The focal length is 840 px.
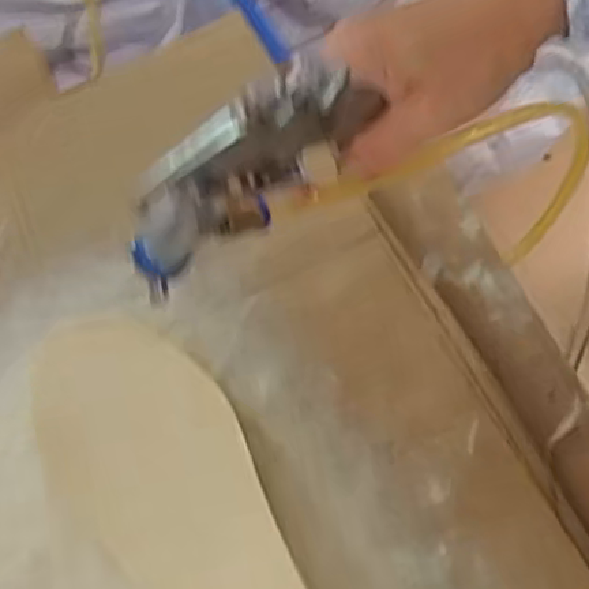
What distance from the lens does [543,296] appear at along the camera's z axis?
1161mm

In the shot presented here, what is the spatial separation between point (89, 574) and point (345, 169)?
0.238 m

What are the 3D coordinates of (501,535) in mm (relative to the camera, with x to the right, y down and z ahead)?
(99, 115, 424)

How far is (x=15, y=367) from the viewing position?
0.483 meters

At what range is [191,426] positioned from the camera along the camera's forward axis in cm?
45.2

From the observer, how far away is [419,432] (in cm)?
44.2

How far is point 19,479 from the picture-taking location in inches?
18.06

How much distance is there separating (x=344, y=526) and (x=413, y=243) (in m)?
0.188

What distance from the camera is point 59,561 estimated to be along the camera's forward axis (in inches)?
17.14

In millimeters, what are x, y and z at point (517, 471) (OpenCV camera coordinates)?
(110, 86, 435)

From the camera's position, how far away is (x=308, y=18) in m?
1.276

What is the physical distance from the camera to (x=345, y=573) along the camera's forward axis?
0.411 m

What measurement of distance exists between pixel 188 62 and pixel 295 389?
0.248m

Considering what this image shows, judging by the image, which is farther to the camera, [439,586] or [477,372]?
[477,372]

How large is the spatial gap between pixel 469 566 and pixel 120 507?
0.575 ft

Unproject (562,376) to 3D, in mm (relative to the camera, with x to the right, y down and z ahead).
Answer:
(147, 44, 477)

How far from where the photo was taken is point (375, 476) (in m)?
0.433

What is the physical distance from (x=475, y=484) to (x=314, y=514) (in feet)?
0.266

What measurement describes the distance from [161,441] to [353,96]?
0.214m
